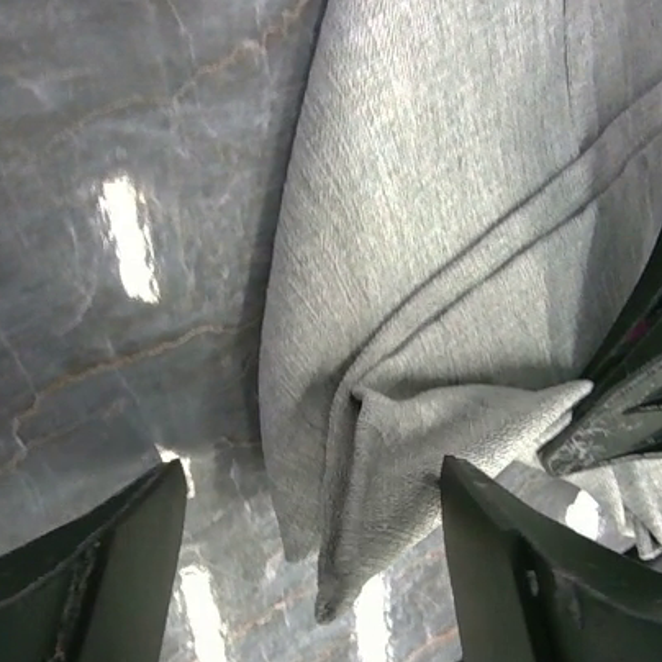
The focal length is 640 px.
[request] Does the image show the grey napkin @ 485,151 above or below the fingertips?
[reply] In the image, the grey napkin @ 485,151 is above the fingertips.
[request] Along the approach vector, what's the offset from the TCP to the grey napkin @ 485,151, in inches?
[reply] I'd say 3.4 in.
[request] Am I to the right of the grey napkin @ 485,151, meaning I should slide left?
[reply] Nope.
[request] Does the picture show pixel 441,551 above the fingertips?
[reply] Nope.
